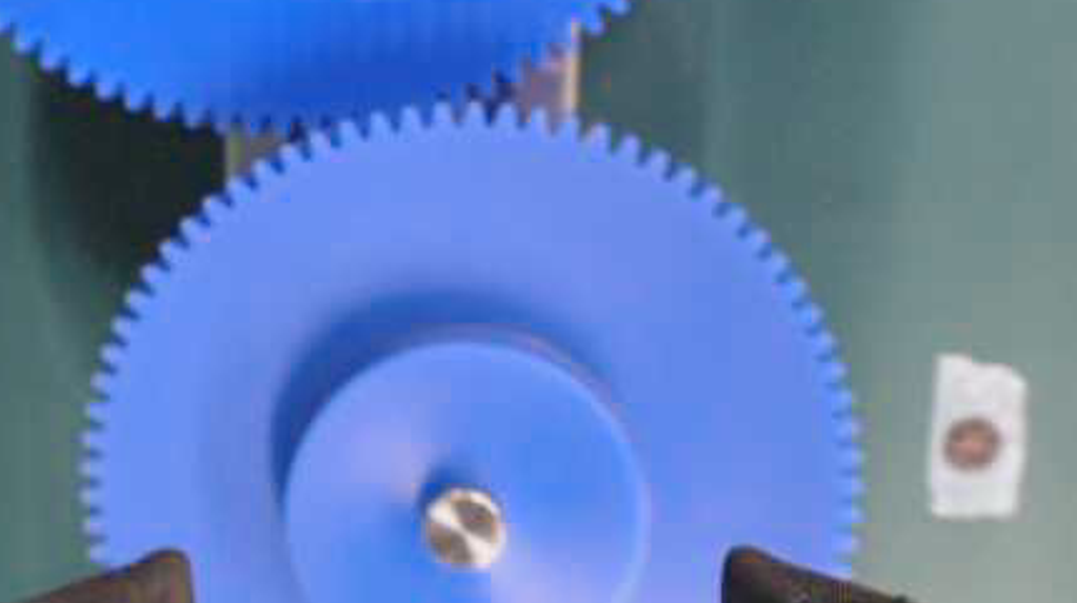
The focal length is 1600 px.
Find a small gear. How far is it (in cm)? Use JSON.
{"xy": [457, 396], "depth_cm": 24.1}
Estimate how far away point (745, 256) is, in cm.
24.3
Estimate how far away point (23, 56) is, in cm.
30.1
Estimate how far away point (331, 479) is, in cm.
24.5
